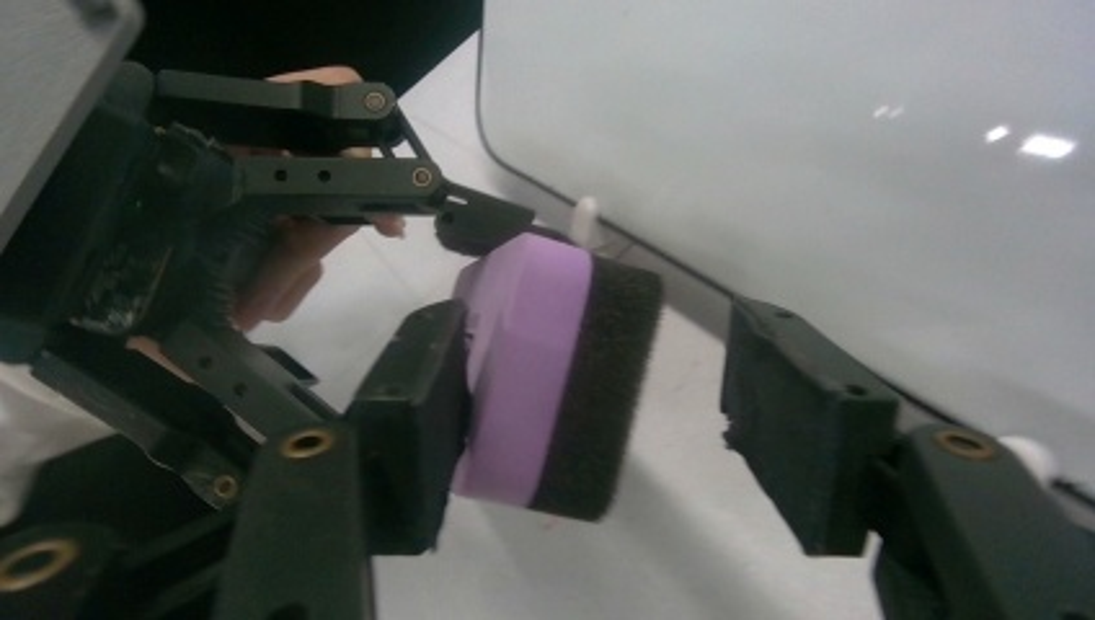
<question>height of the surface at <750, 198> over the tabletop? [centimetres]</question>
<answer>5.5 cm.</answer>
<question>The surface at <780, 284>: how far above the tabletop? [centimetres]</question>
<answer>3.8 cm.</answer>
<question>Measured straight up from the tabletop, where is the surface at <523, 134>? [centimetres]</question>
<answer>4.2 cm.</answer>
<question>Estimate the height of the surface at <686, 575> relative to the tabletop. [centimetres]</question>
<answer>0.0 cm.</answer>
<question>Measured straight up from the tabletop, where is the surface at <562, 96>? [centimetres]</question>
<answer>6.2 cm.</answer>
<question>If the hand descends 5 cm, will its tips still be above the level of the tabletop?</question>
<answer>Yes.</answer>
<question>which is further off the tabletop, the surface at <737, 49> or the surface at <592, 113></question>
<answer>The surface at <737, 49>.</answer>
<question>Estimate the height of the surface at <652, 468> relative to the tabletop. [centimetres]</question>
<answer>0.0 cm.</answer>
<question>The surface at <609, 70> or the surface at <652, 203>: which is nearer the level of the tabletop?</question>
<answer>The surface at <652, 203>.</answer>
